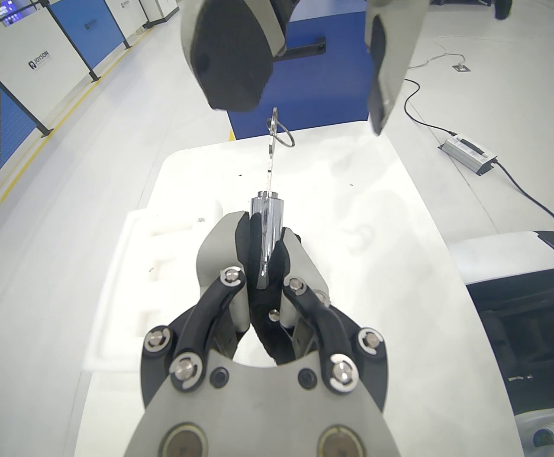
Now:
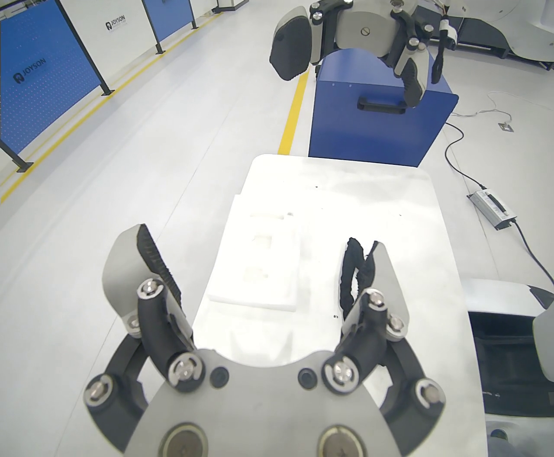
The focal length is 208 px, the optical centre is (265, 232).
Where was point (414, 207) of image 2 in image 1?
[368, 170]
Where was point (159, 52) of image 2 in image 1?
[94, 79]
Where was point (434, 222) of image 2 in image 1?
[398, 182]
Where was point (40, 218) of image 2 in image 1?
out of view
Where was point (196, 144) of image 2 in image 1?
[140, 163]
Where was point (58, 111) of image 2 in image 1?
out of view
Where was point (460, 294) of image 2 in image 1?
[456, 278]
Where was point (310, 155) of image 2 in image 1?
[237, 137]
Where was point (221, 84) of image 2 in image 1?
[160, 94]
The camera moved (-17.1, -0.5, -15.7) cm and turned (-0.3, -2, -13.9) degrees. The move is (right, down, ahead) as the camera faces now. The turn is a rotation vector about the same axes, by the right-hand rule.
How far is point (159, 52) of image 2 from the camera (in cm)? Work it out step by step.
Match in image 1: (94, 79)
Lens distortion: too large to triangulate
Estimated depth ~ 325.8 cm
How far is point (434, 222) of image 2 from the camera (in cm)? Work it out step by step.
Match in image 1: (398, 182)
Lens distortion: too large to triangulate
Estimated depth ~ 55.9 cm
